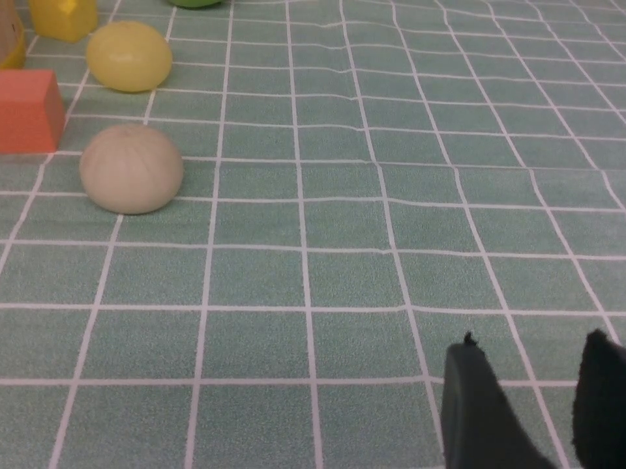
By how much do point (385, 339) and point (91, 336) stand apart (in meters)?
0.129

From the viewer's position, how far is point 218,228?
0.313m

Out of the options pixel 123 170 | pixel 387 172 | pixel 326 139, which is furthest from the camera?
pixel 326 139

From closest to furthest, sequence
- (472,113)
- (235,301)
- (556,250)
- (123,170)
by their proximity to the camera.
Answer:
(235,301), (123,170), (556,250), (472,113)

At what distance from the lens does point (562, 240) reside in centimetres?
32.4

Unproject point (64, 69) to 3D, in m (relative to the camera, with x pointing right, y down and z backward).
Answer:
(-0.179, -0.119, -0.426)

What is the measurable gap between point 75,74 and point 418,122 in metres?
0.245

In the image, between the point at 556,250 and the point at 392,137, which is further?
the point at 392,137

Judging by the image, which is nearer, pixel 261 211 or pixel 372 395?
pixel 372 395

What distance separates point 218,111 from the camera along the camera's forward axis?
0.400 m

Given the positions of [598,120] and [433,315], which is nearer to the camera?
[433,315]

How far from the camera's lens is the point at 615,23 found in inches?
22.06

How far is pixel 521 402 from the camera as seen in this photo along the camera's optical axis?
0.801 ft

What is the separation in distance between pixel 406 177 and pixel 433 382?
146mm

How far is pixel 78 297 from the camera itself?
271 millimetres

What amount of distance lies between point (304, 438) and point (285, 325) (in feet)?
0.182

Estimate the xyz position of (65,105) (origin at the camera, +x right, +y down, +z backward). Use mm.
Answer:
(-163, -85, -390)

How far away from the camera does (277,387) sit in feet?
0.793

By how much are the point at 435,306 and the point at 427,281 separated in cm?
1.7

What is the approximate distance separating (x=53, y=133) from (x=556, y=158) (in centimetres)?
31.1

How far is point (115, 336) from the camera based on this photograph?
25.5 cm

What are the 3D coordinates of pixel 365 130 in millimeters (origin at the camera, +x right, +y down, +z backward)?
(35, -69, -395)

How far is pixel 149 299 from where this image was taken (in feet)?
0.893
